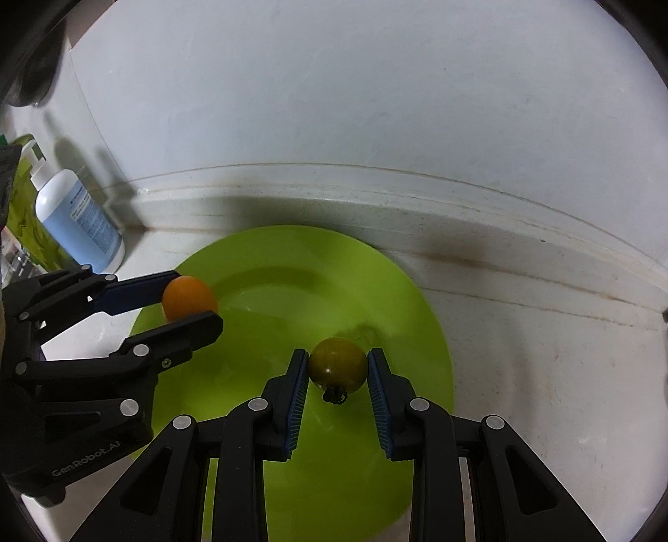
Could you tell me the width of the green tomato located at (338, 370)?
2.7 cm
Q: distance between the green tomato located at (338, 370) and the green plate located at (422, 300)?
7.0 cm
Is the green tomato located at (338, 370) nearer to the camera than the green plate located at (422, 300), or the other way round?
the green tomato
